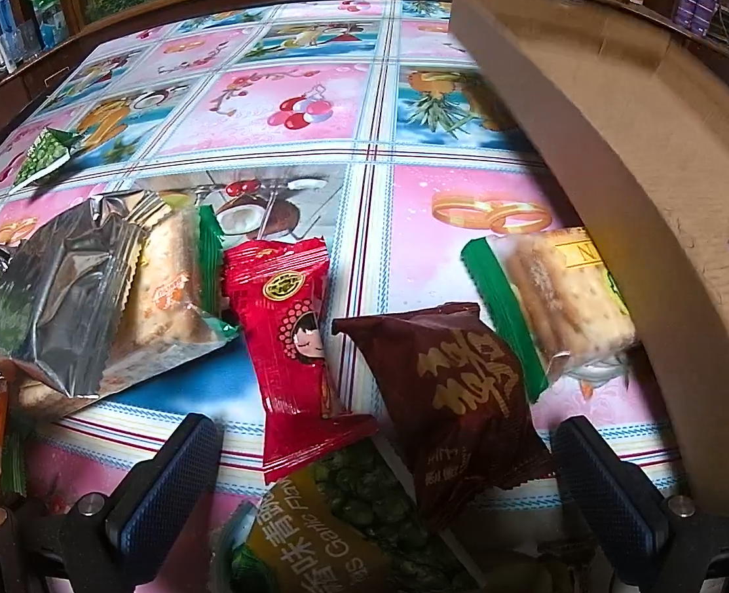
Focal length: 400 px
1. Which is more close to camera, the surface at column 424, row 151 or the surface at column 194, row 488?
The surface at column 194, row 488
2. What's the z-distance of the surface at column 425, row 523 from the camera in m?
0.083 m
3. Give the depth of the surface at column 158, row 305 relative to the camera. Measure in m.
0.102 m
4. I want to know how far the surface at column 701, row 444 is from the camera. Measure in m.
0.075 m
